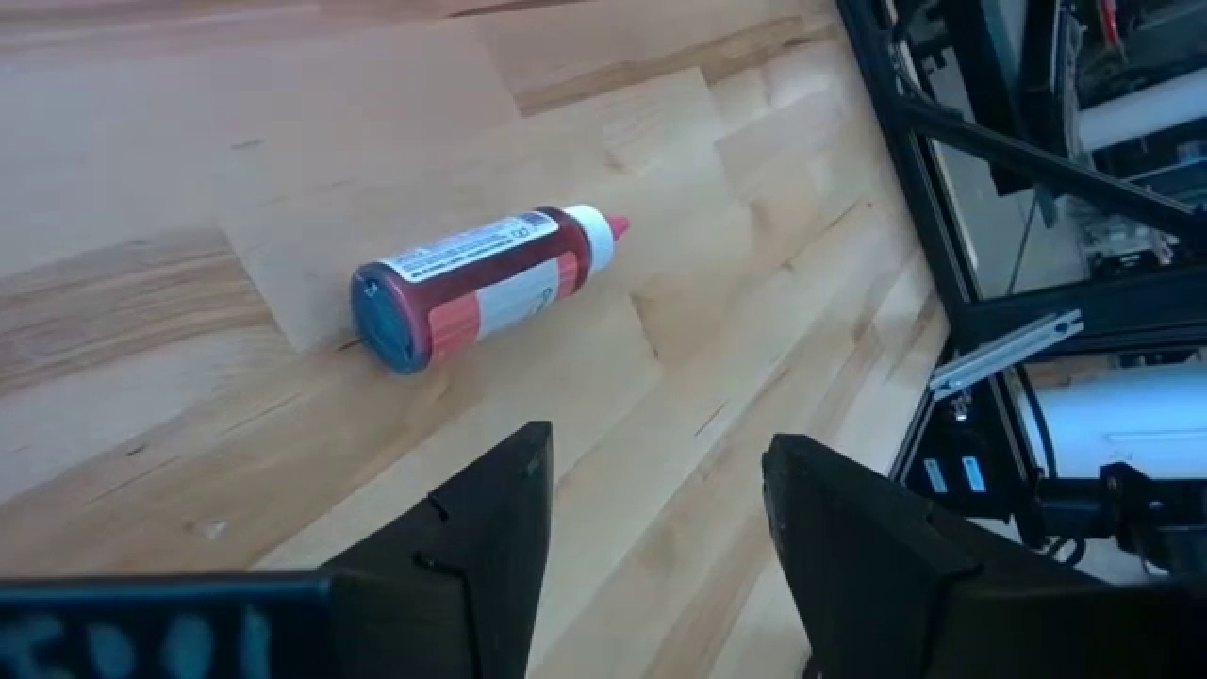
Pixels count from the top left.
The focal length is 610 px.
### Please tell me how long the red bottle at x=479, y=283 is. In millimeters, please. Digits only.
98

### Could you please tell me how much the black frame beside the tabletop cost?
I'm sorry, but the photo can't tell me what the black frame cost.

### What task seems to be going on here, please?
A gripper seems to be getting ready to pick up the red bottle lying on the table.

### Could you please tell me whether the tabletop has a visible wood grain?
Yes, the tabletop has a visible wood grain.

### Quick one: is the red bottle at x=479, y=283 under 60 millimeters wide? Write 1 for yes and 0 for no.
1

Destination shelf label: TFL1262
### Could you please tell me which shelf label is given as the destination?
Shelf label TFL1262.

